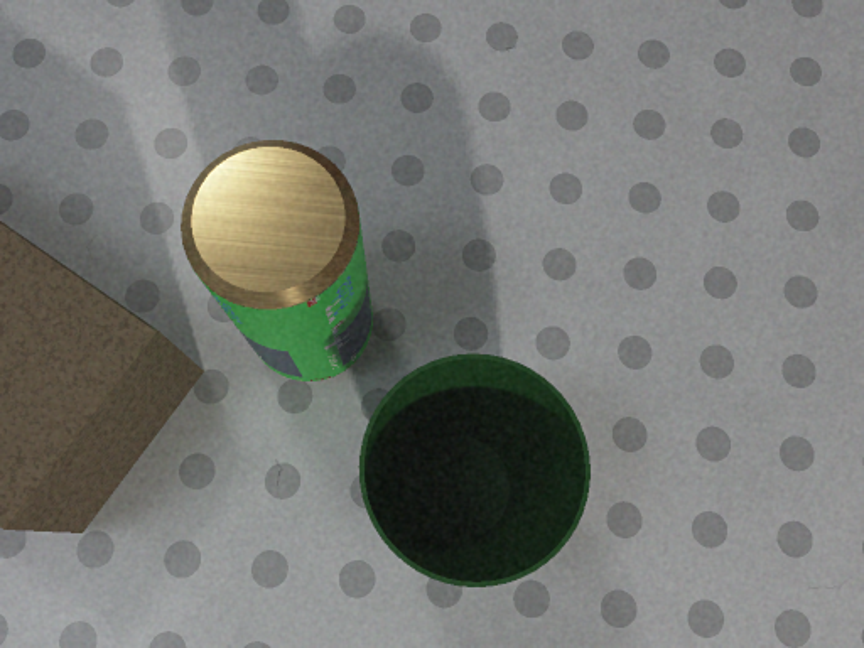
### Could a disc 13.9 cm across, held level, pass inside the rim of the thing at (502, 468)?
No.

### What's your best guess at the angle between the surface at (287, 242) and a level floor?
About 0°.

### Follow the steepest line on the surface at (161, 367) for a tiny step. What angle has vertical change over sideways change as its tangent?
About 90°.

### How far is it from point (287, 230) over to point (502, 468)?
About 16.1 cm.

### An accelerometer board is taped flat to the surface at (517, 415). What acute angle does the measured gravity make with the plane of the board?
About 8°.

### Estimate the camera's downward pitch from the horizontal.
About 77°.

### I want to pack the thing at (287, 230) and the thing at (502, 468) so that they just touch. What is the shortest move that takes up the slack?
About 3.1 cm.

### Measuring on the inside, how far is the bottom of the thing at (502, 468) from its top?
About 10.1 cm.

